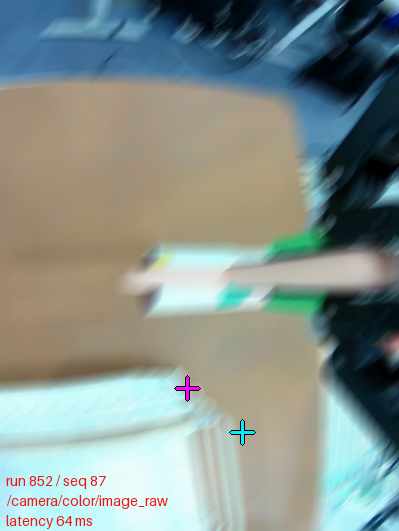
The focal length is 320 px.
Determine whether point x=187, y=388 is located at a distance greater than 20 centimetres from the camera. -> Yes.
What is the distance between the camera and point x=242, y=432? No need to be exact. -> 42 centimetres.
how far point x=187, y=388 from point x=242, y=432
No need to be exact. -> 12 centimetres.
